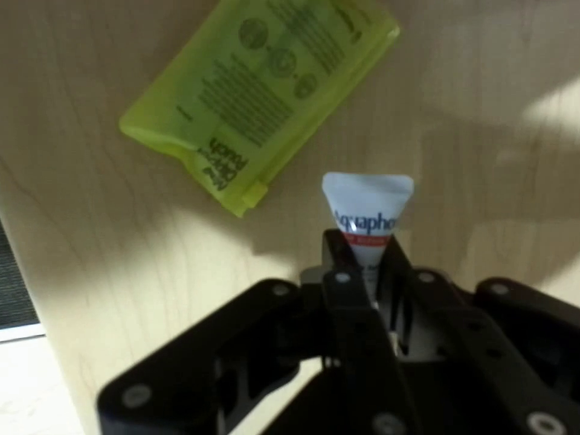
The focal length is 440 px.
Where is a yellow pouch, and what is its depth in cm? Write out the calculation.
Pixel: (267, 90)
Opposite edges: (201, 25), (319, 126)
Apparent size = √((319 − 201)² + (126 − 25)²) = 155 px
True size ≈ 5.8 cm
Distance from the camera = focal length × true size / apparent size = 440 × 5.8 / 155 = 16.5 cm
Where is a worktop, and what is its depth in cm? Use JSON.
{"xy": [145, 283], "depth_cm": 20.0}
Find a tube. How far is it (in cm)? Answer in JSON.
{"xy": [367, 205], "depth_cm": 15.1}
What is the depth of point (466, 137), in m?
0.204
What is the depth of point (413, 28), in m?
0.180
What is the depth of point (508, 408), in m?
0.073
